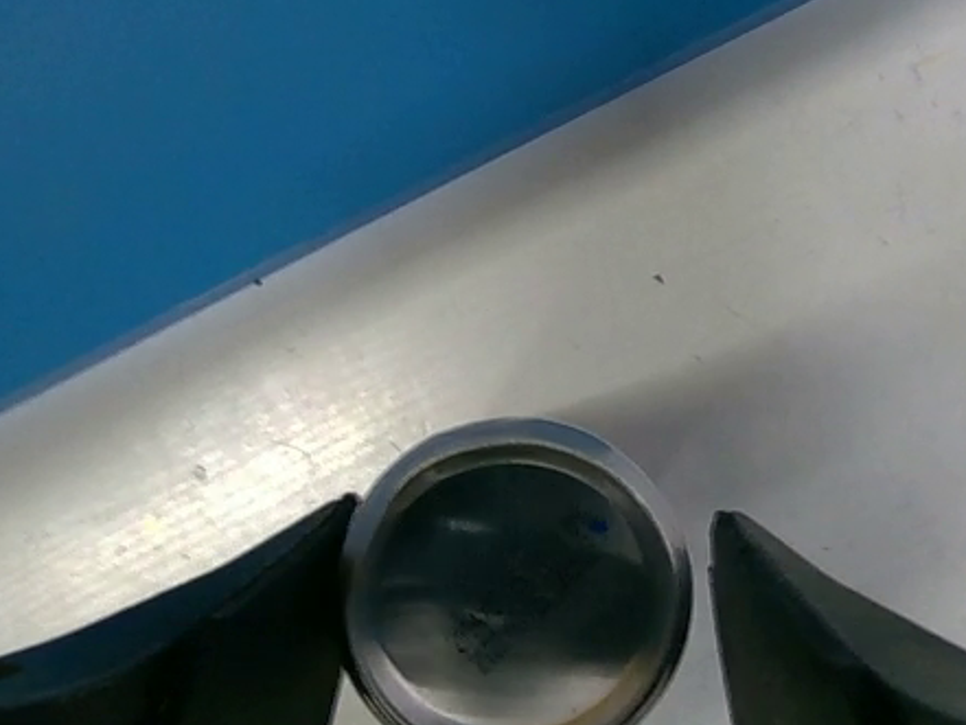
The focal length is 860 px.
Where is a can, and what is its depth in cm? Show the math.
Pixel: (518, 568)
Edges: (347, 607), (690, 586)
Apparent span = sqrt((690 - 347)**2 + (607 - 586)**2) = 344 px
Real span ~ 4.9 cm
Depth = focal length * real span / apparent span = 860 * 4.9 / 344 = 12.2 cm
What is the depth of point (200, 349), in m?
0.25
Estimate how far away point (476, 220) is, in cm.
25.3
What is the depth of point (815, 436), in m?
0.26
